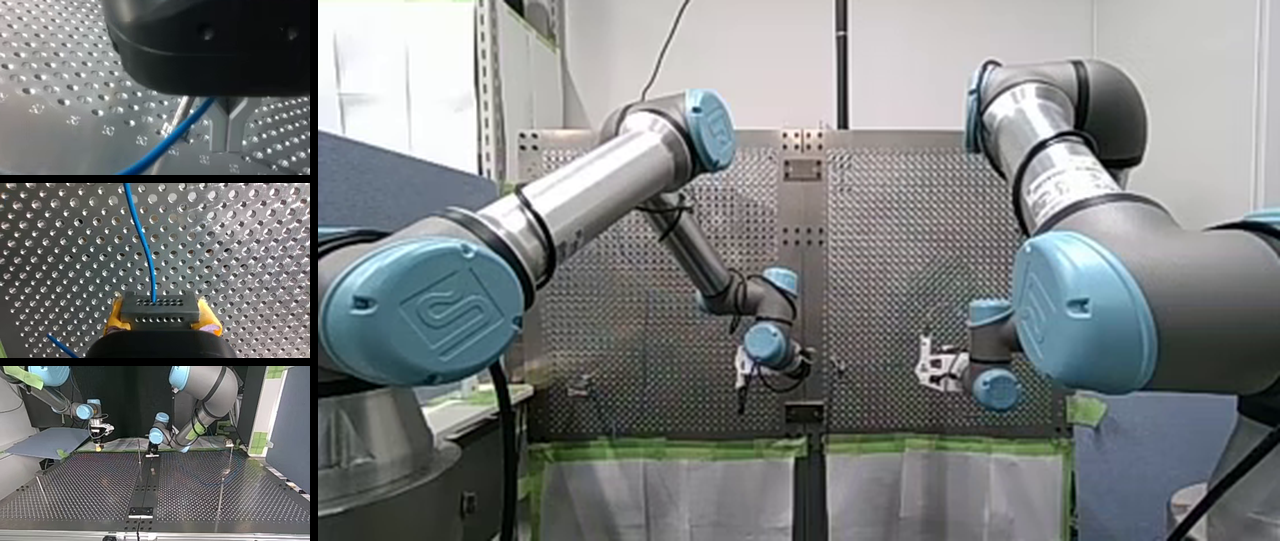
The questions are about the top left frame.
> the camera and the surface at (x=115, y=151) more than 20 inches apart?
no
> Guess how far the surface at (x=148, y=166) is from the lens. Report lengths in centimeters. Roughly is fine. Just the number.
20
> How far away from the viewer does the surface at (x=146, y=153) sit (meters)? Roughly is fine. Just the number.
0.21
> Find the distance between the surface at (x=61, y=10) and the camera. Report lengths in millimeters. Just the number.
363
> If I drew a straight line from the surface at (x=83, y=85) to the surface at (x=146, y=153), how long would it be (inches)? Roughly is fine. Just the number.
3
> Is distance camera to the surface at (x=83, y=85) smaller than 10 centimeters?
no
